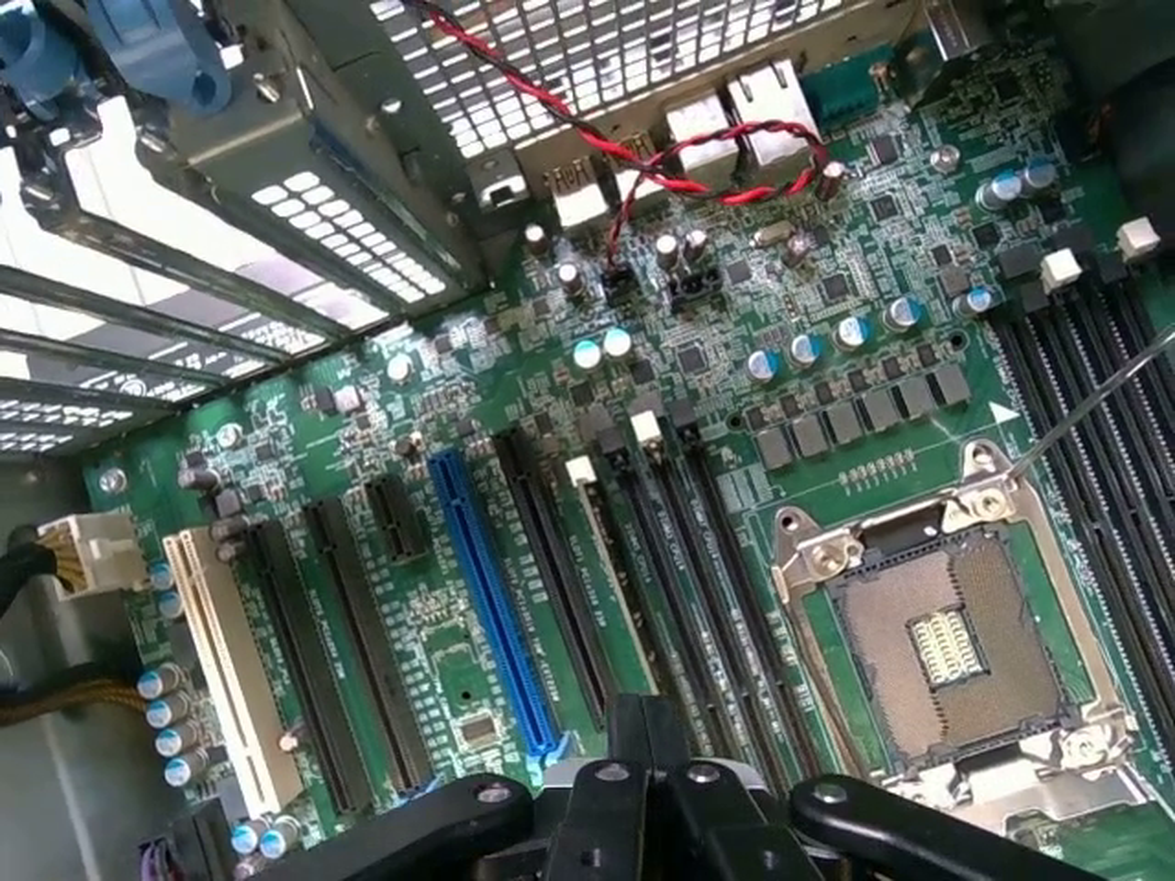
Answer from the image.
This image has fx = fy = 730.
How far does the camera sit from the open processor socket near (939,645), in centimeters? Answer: 20.2
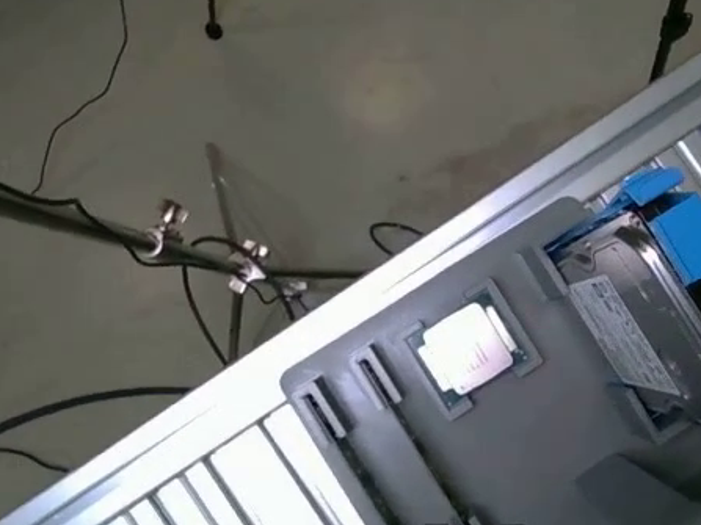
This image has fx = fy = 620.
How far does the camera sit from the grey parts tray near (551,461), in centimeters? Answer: 36.0
